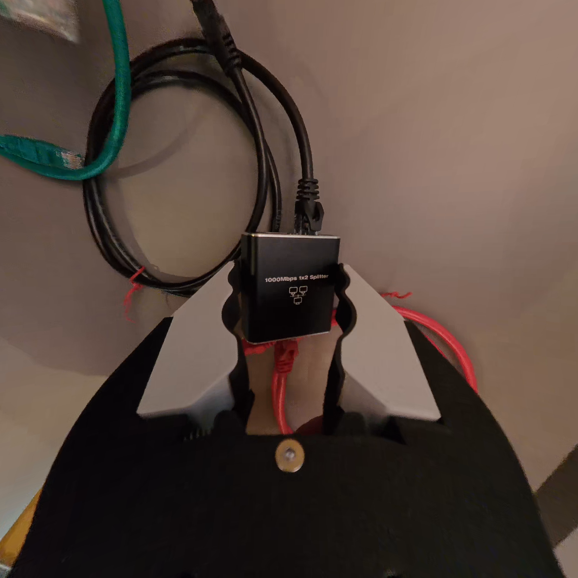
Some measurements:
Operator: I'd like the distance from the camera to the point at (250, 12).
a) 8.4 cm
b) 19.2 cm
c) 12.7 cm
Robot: c
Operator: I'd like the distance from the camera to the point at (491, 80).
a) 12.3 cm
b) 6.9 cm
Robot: a
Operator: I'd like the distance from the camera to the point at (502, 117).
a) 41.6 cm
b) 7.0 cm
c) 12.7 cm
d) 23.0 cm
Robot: c
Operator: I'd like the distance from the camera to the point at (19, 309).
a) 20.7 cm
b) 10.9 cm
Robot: a
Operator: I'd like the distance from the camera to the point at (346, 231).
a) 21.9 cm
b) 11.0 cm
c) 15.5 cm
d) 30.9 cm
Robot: c
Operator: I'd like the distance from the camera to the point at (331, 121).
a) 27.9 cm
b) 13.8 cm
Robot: b
